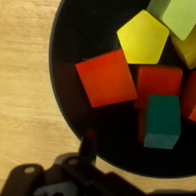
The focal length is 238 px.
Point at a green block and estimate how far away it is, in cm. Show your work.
Location: (162, 116)
Edge pixels: (161, 148), (165, 95)
Span in the image = √((165 − 161)² + (148 − 95)²) = 53 px
True span ≈ 4.2 cm
Depth = focal length × true span ÷ span in the image = 238 × 4.2 ÷ 53 = 18.9 cm
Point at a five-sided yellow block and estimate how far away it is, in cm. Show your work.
Location: (143, 39)
Edge pixels: (126, 60), (158, 21)
Span in the image = √((158 − 126)² + (60 − 21)²) = 50 px
True span ≈ 3.7 cm
Depth = focal length × true span ÷ span in the image = 238 × 3.7 ÷ 50 = 17.6 cm
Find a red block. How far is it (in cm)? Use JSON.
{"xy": [159, 81], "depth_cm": 19.7}
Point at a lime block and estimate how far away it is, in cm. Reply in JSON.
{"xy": [183, 16], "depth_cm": 17.4}
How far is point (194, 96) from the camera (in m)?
0.195
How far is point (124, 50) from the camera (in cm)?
18.3
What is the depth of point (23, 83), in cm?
23.6
